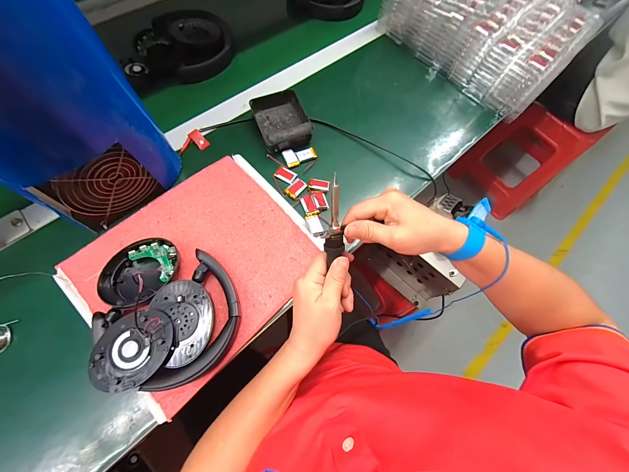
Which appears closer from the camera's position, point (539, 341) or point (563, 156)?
point (539, 341)

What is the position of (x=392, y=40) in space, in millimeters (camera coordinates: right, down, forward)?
(163, -407, 563)

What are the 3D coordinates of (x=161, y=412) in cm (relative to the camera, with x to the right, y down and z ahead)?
(-16.4, 19.0, 29.0)

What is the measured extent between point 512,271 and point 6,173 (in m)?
0.511

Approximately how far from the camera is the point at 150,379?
0.906 feet

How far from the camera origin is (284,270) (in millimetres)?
356

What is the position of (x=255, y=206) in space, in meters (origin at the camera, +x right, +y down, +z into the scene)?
(-0.086, -0.043, 0.389)

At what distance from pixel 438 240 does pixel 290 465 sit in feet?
0.814

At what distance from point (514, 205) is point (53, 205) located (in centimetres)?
156.3

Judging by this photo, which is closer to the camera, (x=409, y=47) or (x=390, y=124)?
(x=390, y=124)

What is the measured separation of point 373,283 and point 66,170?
677 millimetres

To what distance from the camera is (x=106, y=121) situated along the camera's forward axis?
0.265m

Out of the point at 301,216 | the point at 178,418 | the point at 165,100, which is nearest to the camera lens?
the point at 301,216

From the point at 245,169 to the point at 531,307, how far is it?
410 millimetres

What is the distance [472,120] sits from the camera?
0.545 meters

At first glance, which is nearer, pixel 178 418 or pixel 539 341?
pixel 539 341

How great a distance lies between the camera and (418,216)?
0.275 meters

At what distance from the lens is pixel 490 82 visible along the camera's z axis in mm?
498

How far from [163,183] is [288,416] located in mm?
339

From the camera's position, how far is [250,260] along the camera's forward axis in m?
0.359

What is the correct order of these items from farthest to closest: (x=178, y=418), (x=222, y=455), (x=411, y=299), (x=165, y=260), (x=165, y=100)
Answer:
(x=411, y=299)
(x=178, y=418)
(x=165, y=100)
(x=165, y=260)
(x=222, y=455)

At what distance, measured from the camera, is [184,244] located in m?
0.359

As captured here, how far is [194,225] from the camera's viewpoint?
37.0 centimetres
